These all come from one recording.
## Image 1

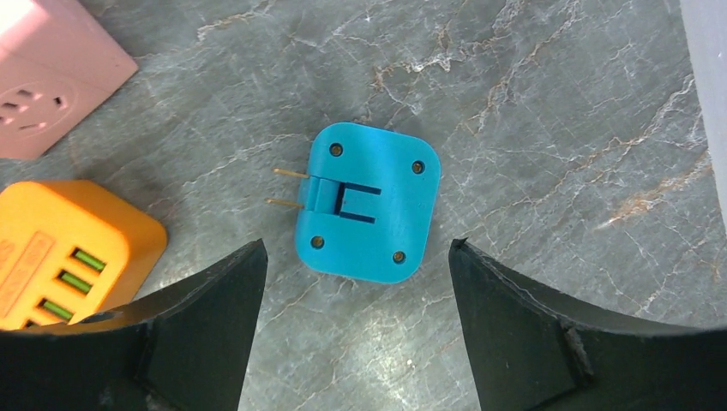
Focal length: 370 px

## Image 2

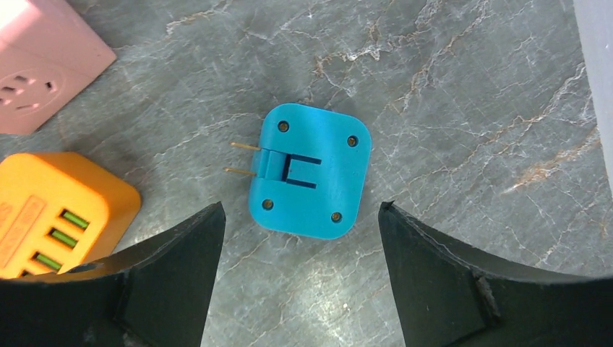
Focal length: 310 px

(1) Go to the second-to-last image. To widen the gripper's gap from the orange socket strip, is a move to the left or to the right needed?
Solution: Right
